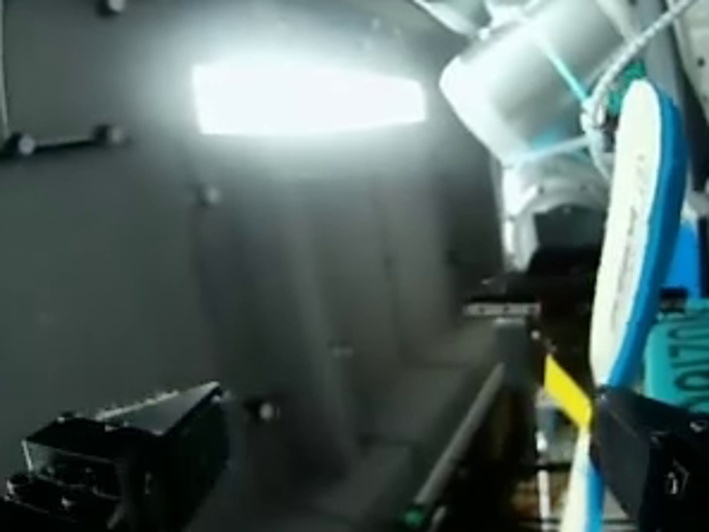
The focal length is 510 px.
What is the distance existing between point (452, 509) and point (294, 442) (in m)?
1.563

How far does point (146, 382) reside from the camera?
8.561ft

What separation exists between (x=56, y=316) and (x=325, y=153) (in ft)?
7.835

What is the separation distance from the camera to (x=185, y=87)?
2.762m

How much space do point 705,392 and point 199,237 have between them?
283.9 centimetres

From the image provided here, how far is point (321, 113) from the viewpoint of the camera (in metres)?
2.711

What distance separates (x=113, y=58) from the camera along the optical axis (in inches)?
92.28

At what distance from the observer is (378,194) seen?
4.486 metres

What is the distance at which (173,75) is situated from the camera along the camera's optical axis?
2.679 m

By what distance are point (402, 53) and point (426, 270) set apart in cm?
225.8

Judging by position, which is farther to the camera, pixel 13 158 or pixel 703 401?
pixel 13 158

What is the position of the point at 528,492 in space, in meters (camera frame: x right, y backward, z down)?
(1.526, -4.089, 2.106)

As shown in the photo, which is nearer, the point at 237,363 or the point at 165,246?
the point at 165,246

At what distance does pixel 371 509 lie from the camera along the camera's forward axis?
3.426m

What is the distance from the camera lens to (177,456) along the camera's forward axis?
8.3cm

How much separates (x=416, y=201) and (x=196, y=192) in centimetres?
267.4

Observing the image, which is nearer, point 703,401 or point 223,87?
point 703,401

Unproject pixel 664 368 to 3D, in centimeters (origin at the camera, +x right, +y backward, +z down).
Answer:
(35.3, -49.6, 12.7)

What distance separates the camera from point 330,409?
11.839 feet

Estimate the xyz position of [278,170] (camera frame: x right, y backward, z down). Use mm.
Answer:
(-518, -3330, -633)

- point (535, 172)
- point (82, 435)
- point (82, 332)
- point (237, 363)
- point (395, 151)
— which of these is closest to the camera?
point (82, 435)

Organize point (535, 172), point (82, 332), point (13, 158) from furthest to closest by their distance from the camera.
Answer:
point (82, 332), point (13, 158), point (535, 172)

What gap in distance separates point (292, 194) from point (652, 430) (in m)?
3.394
